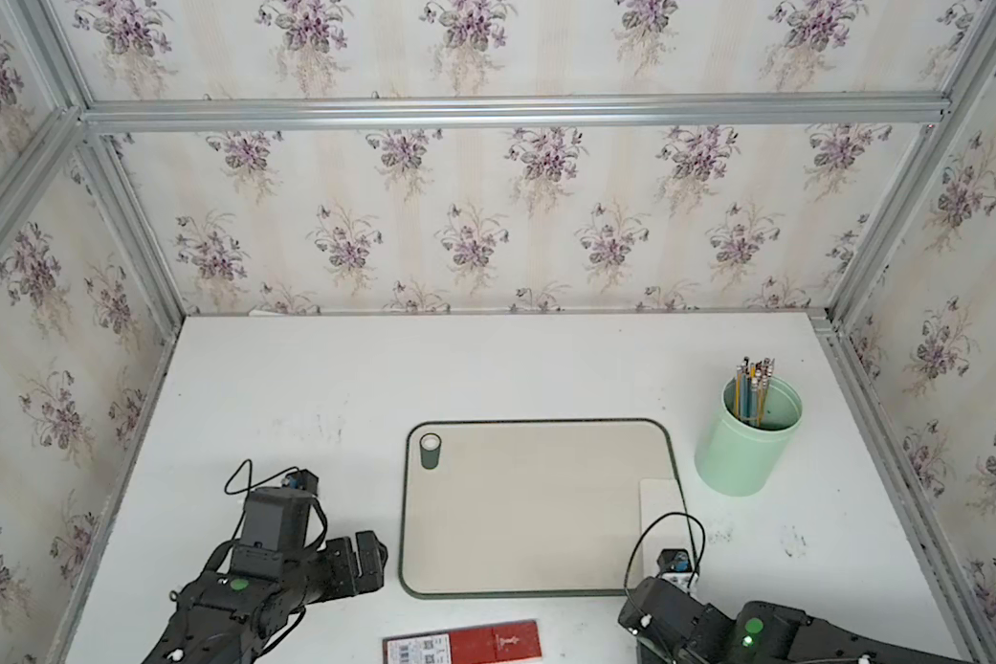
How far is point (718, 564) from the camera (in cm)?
93.7
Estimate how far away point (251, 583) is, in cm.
62.3
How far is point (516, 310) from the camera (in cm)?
127.1
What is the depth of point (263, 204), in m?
1.113
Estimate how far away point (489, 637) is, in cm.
85.8
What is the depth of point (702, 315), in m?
1.263
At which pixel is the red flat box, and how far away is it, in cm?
(479, 649), 84.8 cm
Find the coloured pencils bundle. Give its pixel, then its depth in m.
(752, 377), 0.907 m
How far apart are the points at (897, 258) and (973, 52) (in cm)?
32.3
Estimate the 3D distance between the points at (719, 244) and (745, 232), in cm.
4.5
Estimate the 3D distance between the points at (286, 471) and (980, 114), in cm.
102.7
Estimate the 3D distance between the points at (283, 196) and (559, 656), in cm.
79.0
